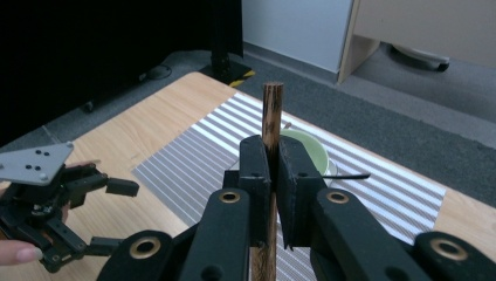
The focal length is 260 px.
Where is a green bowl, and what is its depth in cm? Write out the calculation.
Location: (316, 150)
Endpoints: (292, 130), (328, 166)
Apparent size = sqrt((328 - 292)^2 + (166 - 130)^2) = 51 px
Real size: about 8.3 cm
Depth = focal length * real size / apparent size = 260 * 8.3 / 51 = 42.3 cm
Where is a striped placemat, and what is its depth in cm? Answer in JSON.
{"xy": [181, 172], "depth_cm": 46.1}
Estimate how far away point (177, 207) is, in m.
0.411
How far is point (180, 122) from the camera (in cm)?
55.8
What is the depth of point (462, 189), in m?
1.048
